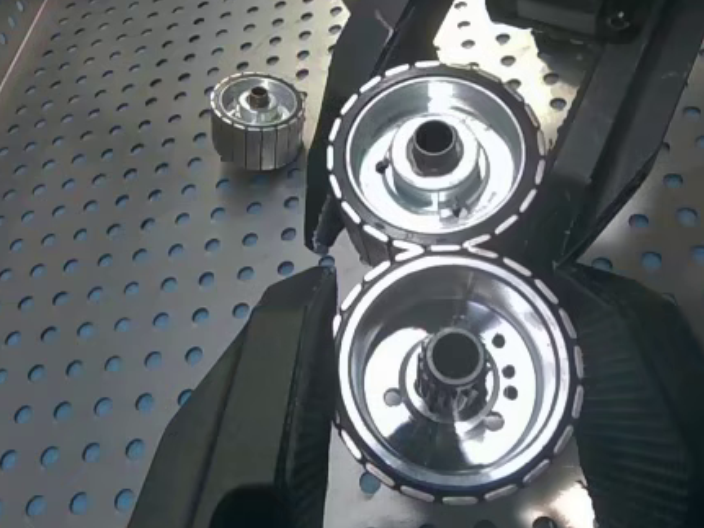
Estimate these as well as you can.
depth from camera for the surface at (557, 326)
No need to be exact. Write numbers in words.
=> ninety-seven millimetres
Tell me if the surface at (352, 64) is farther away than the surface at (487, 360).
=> yep
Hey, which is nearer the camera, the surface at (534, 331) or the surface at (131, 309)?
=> the surface at (534, 331)
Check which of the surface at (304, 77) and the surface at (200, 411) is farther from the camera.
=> the surface at (304, 77)
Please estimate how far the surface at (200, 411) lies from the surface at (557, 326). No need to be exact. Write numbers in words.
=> fifty-four millimetres
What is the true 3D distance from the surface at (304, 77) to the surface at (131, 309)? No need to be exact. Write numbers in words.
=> one hundred twenty-seven millimetres
